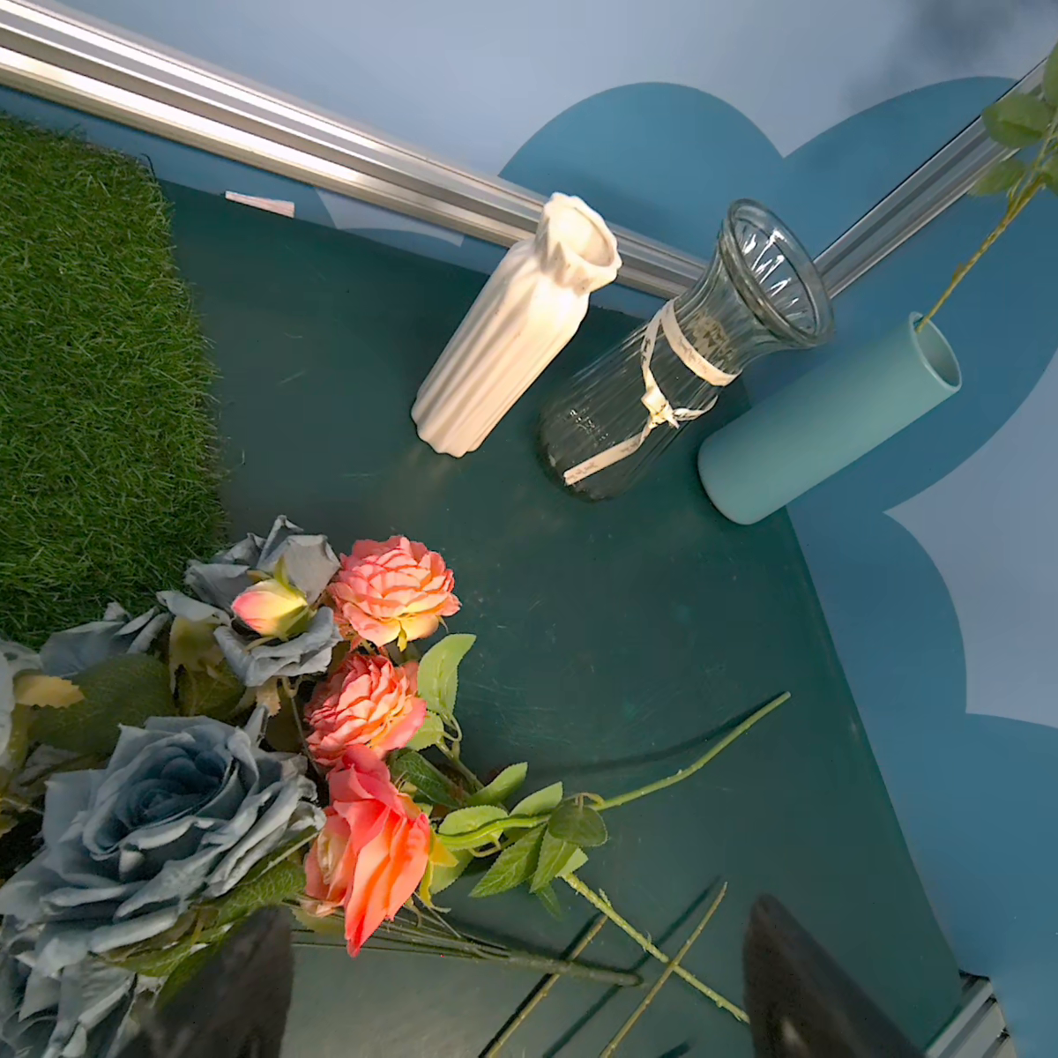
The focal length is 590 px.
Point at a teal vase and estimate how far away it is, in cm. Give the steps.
Location: (873, 391)
Edges: (800, 376), (854, 459)
Size in pixels = sqrt((854 - 800)**2 + (459 - 376)**2) = 99 px
True size ~ 8.2 cm
Depth = focal length * true size / size in pixels = 590 * 8.2 / 99 = 48.9 cm
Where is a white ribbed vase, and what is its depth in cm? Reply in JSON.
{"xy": [525, 314], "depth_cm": 33.2}
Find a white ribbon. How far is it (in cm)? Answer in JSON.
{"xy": [661, 416], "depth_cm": 40.7}
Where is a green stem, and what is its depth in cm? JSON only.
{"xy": [661, 784], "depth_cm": 44.3}
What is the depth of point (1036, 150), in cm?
40.7
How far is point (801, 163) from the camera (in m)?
0.536
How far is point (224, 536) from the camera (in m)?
0.334
